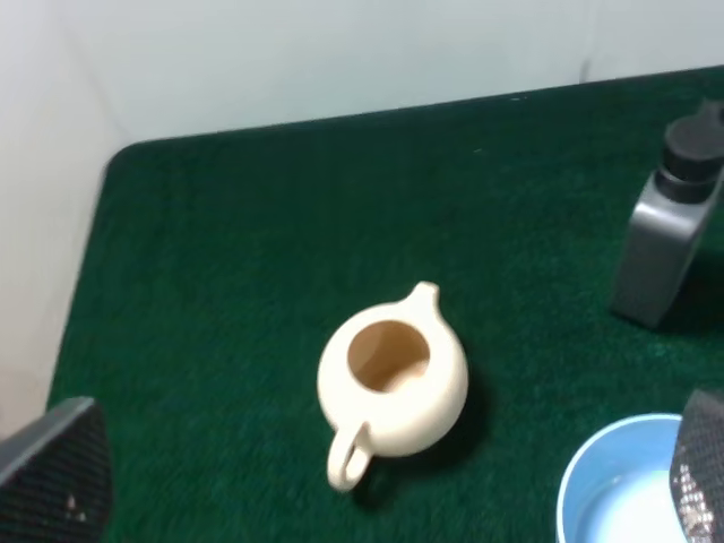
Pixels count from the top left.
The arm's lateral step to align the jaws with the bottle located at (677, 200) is 14.9 cm to the right.
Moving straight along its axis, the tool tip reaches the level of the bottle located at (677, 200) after 22.2 cm.
